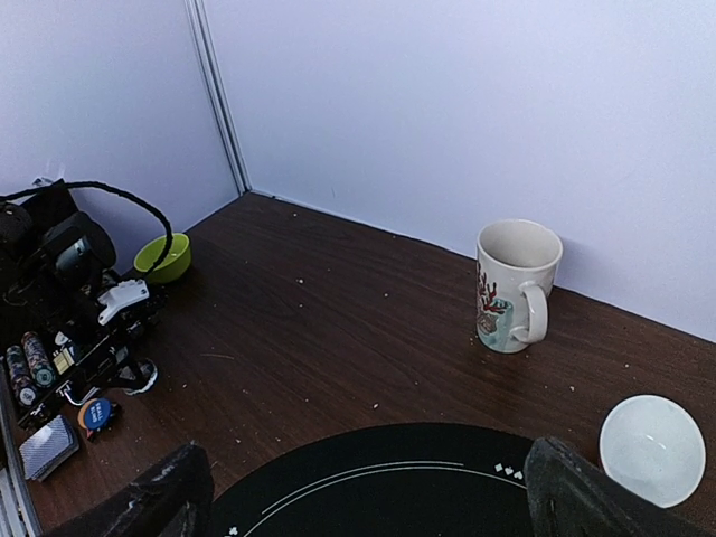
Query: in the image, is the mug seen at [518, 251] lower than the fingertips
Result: No.
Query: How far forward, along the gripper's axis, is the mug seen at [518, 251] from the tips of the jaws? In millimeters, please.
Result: 315 millimeters.
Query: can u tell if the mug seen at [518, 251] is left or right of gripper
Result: Right.
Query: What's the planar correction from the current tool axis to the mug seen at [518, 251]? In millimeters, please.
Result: Right by 174 millimeters, down by 58 millimeters.
